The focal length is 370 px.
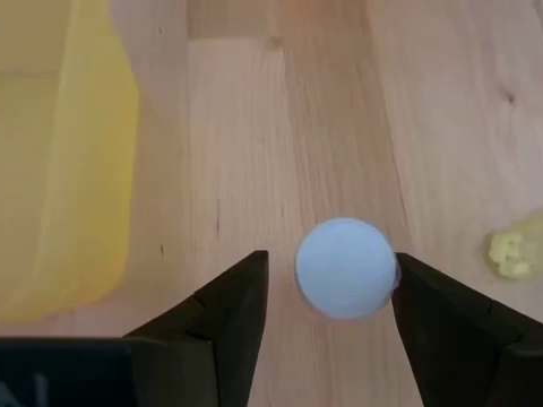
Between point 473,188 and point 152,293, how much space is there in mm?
149

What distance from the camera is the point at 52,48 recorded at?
0.584 ft

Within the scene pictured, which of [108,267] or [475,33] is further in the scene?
[475,33]

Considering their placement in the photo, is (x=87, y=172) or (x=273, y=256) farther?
(x=273, y=256)

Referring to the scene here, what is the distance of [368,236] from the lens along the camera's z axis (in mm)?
96

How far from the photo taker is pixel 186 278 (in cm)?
15.5

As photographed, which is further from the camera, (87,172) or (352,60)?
(352,60)

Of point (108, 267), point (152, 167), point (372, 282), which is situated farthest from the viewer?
point (152, 167)

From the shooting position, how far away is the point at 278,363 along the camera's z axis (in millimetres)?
145

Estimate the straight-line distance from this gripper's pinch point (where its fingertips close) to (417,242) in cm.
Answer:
6.7

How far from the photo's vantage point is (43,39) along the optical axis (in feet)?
0.592

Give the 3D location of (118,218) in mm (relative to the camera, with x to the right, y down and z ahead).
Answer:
(-61, 6, 151)

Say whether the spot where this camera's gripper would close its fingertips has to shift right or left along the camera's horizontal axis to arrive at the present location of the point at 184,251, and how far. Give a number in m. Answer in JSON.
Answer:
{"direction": "left", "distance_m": 0.054}

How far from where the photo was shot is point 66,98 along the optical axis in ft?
0.354

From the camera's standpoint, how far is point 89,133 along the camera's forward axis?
124 millimetres

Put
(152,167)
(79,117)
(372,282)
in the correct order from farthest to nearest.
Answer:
(152,167) > (79,117) > (372,282)

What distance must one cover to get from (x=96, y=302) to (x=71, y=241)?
0.052 meters

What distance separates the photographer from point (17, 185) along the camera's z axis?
166 millimetres

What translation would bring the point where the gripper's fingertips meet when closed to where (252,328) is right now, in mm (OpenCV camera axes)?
(-22, 9, -21)

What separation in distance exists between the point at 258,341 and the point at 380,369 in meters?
0.075

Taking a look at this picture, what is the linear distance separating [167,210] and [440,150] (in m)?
0.129

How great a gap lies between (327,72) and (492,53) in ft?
0.292

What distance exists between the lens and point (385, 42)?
7.35 inches

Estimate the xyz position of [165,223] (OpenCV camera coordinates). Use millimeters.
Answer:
(-45, 9, 162)

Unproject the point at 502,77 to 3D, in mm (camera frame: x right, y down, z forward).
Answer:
(119, -65, 180)

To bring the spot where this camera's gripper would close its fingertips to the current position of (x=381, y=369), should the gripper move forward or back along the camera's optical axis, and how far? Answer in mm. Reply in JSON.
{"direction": "forward", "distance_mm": 34}

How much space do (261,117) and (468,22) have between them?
0.411ft
